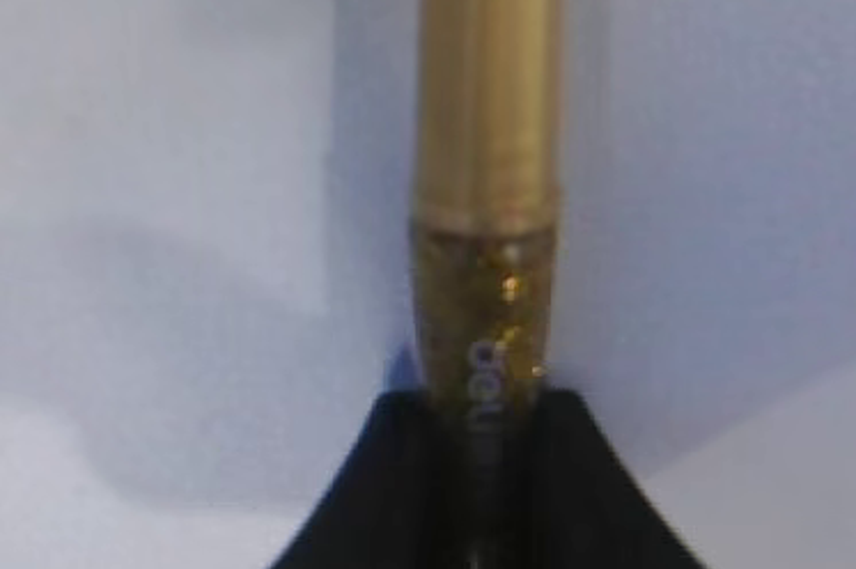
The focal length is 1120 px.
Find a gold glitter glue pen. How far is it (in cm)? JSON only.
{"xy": [485, 207], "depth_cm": 10.2}
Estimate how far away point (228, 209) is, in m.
0.11
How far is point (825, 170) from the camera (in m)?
0.11
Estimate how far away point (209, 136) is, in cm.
10.9
